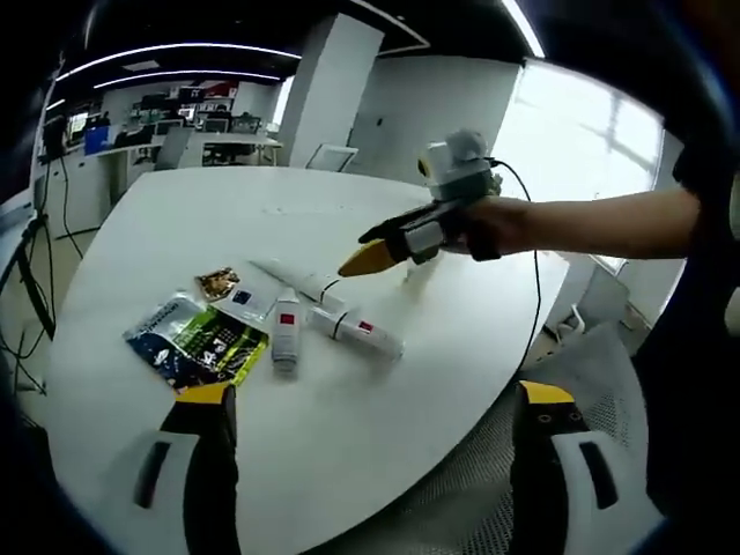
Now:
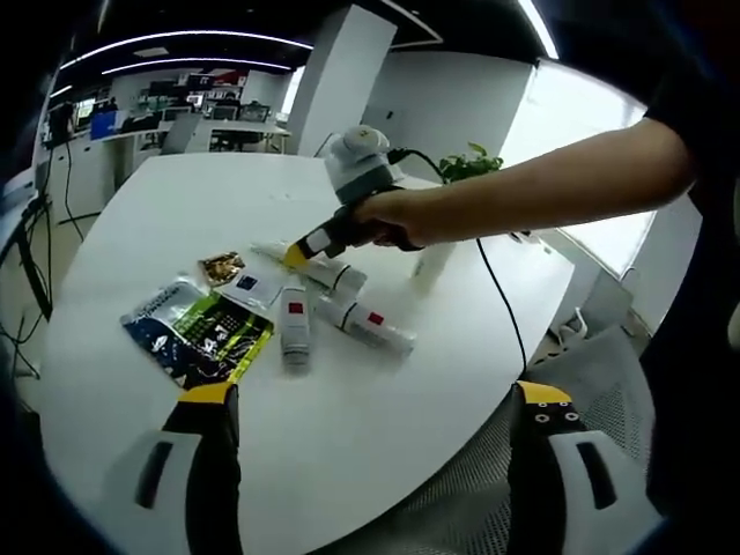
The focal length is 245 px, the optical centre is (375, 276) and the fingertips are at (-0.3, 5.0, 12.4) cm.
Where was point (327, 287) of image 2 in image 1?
[314, 299]
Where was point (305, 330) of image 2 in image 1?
[294, 339]
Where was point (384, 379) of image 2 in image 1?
[376, 384]
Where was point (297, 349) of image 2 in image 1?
[285, 357]
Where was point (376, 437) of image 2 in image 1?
[368, 439]
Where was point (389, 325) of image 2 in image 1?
[378, 333]
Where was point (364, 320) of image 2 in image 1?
[355, 329]
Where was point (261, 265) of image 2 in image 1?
[256, 279]
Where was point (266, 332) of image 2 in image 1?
[262, 343]
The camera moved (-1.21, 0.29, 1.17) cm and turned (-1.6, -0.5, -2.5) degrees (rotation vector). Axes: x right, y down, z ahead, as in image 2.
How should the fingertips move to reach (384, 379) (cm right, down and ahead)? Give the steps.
Match in image 1: (376, 384)
Lens distortion: too large to triangulate
Depth: about 24.1 cm
Right of the camera: about 0.9 cm
Down from the camera: about 10.8 cm
From the fingertips = (right, down, depth) - fingertips = (0.9, 10.8, 24.1) - (-0.3, 5.0, 12.4) = (1.2, 5.8, 11.7) cm
Would closing now pinch that exact spot? no
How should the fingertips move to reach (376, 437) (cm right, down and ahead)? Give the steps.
Match in image 1: (368, 439)
Lens distortion: too large to triangulate
Depth: about 18.5 cm
Right of the camera: about 0.0 cm
Down from the camera: about 14.4 cm
From the fingertips = (right, down, depth) - fingertips = (0.0, 14.4, 18.5) - (-0.3, 5.0, 12.4) = (0.3, 9.4, 6.1) cm
Would closing now pinch that exact spot? no
